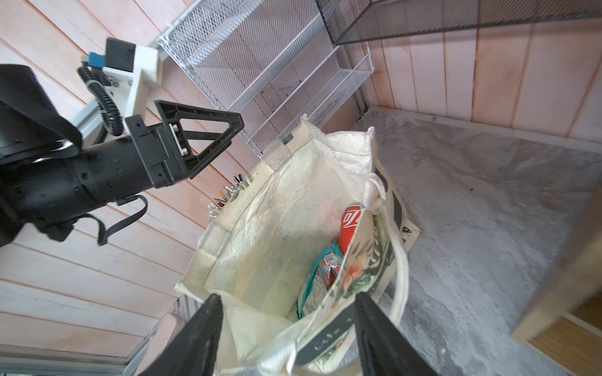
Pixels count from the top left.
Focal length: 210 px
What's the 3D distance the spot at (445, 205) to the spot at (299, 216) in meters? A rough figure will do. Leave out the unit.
0.26
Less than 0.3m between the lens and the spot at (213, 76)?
no
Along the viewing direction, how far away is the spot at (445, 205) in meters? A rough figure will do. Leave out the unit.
0.38
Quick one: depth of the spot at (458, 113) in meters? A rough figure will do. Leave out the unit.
0.47
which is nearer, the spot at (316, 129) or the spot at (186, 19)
spot at (316, 129)
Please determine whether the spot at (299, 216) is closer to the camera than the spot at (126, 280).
yes
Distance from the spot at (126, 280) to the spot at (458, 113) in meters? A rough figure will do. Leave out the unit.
0.88
